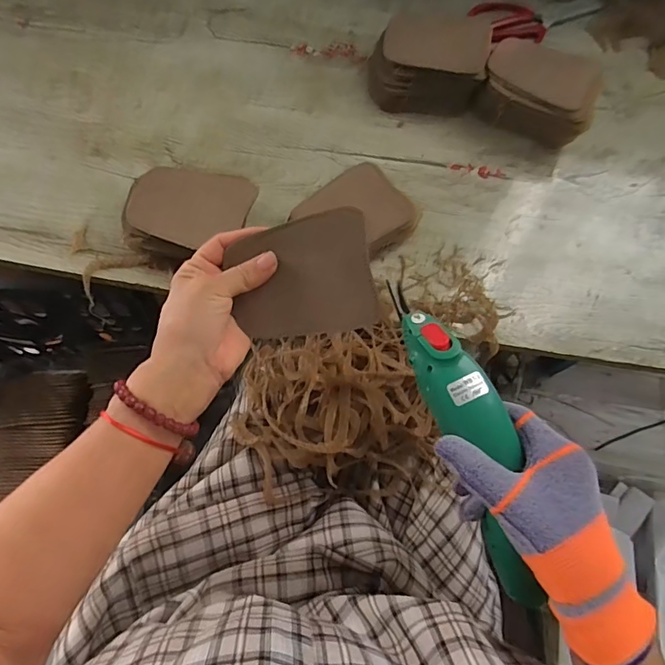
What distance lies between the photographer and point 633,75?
2.080 feet

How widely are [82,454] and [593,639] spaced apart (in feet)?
1.038

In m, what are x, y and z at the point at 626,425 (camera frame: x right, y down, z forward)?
(0.634, 0.199, 1.002)

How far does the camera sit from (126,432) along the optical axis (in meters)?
0.304

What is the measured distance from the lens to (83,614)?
1.184 feet

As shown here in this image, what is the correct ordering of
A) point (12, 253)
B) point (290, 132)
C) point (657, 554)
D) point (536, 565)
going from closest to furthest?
point (536, 565) → point (12, 253) → point (290, 132) → point (657, 554)

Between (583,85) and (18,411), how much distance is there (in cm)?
88.5

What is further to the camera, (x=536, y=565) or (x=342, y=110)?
(x=342, y=110)

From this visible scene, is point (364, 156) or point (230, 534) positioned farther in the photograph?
point (364, 156)

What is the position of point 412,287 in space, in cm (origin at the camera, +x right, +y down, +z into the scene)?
(8.6, -4.8, 49.7)

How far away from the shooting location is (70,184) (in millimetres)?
525

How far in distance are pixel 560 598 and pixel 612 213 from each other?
0.452 metres

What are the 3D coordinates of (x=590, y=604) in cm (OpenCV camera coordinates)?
(14.3, 15.1, 25.7)

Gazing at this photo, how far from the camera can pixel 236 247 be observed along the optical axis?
0.361 meters

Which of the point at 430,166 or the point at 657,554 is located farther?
the point at 657,554

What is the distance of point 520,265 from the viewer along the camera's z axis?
512mm

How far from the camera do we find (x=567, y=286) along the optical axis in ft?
1.656

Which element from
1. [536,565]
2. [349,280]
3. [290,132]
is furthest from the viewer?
[290,132]

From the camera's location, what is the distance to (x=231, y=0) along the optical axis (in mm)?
655

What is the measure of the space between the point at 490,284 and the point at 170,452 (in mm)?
360

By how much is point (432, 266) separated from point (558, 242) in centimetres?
15.0

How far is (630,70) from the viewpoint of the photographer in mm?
638

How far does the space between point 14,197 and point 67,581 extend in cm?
43.3
